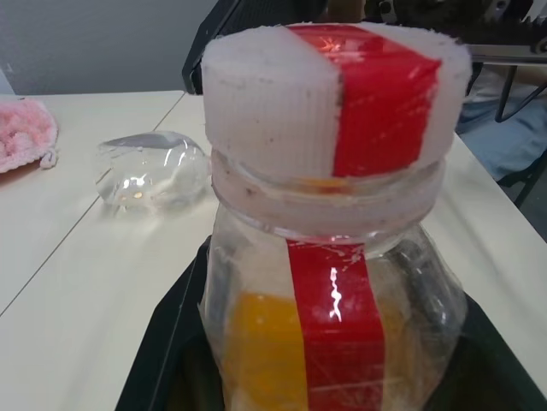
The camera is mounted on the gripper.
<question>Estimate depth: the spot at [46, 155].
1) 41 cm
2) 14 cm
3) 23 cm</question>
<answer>1) 41 cm</answer>
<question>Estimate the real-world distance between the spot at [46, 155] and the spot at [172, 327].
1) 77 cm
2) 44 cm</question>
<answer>2) 44 cm</answer>
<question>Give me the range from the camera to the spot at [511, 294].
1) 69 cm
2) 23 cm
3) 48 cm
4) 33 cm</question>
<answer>2) 23 cm</answer>
